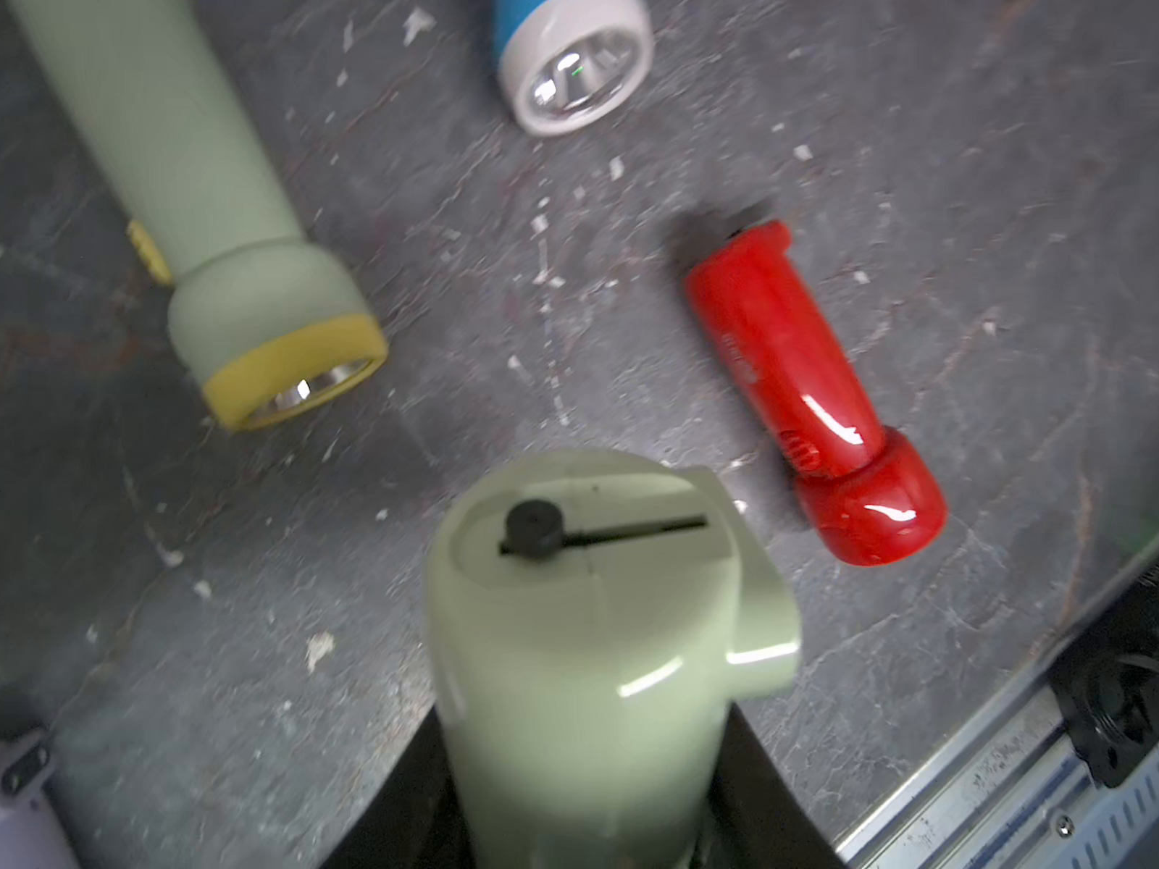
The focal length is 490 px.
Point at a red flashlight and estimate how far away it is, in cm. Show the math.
Position in the image: (871, 499)
Edge pixels: (724, 247), (905, 556)
Size in the image = √((905 - 724)² + (556 - 247)²) = 358 px
Physical size ≈ 11.9 cm
Depth = focal length × physical size / size in the image = 490 × 11.9 / 358 = 16.3 cm
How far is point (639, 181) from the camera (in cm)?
18.6
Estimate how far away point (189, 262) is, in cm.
11.7
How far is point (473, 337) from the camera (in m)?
0.17
